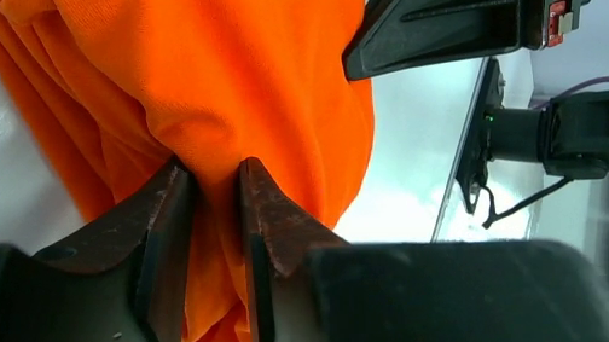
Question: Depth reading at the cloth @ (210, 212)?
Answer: ~14 centimeters

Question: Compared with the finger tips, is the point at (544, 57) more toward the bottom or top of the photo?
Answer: top

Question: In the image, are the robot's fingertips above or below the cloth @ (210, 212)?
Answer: above

